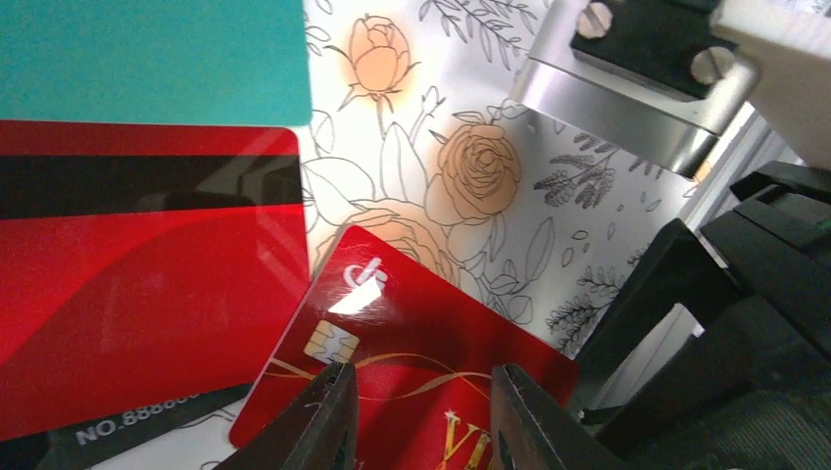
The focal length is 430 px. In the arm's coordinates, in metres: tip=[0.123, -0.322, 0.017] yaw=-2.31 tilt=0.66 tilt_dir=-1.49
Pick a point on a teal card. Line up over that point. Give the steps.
Teal card: pixel (111, 61)
Going straight down, the gripper lands at: (403, 373)
Offset right in the picture ≈ -0.061 m
Offset up in the picture ≈ 0.067 m
Picture right, in the arm's axes = (cos(yaw), sin(yaw)) = (cos(-2.31), sin(-2.31)) = (-0.674, -0.739)
Picture up, in the arm's axes = (-sin(yaw), cos(yaw)) = (0.739, -0.674)
Move = offset right * picture right + offset up * picture up = -0.061 * (-0.674, -0.739) + 0.067 * (0.739, -0.674) = (0.091, 0.000) m
Target = tip + move = (0.123, -0.322) + (0.091, 0.000) = (0.214, -0.322) m
Length of the move = sqrt(0.091^2 + 0.000^2) = 0.091 m
Lined up to begin with (within 0.02 m)? 0.091 >= 0.02, so no
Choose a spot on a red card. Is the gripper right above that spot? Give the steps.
Red card: pixel (154, 261)
Going straight down, the gripper lands at: (403, 373)
Offset right in the picture ≈ -0.053 m
Offset up in the picture ≈ 0.029 m
Picture right, in the arm's axes = (cos(yaw), sin(yaw)) = (cos(-2.31), sin(-2.31)) = (-0.674, -0.739)
Picture up, in the arm's axes = (-sin(yaw), cos(yaw)) = (0.739, -0.674)
Move = offset right * picture right + offset up * picture up = -0.053 * (-0.674, -0.739) + 0.029 * (0.739, -0.674) = (0.057, 0.020) m
Target = tip + move = (0.123, -0.322) + (0.057, 0.020) = (0.180, -0.302) m
Length of the move = sqrt(0.057^2 + 0.020^2) = 0.060 m
Lined up (within 0.02 m)? 0.060 >= 0.02, so no
